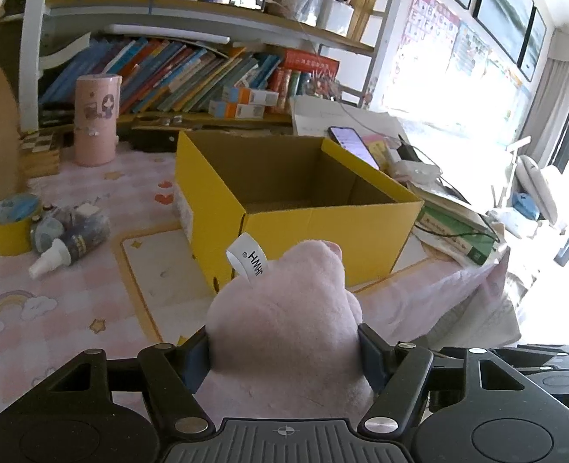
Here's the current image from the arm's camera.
**Question:** In terms of depth, which comes first from the camera: the spot at pixel (x=554, y=329) or the spot at pixel (x=418, y=6)?
**Answer:** spot at pixel (x=418, y=6)

**Question:** How much distance separates the camera from the spot at pixel (x=464, y=114)? In centimeters, please. Just the number.
**Answer:** 187

**Question:** Distance, the spot at pixel (x=554, y=329) to the spot at pixel (x=72, y=319)? In centimeters, please. Just the number.
**Answer:** 273

**Question:** does the spot at pixel (x=542, y=331) sit further than 400 cm away from the lens
**Answer:** no

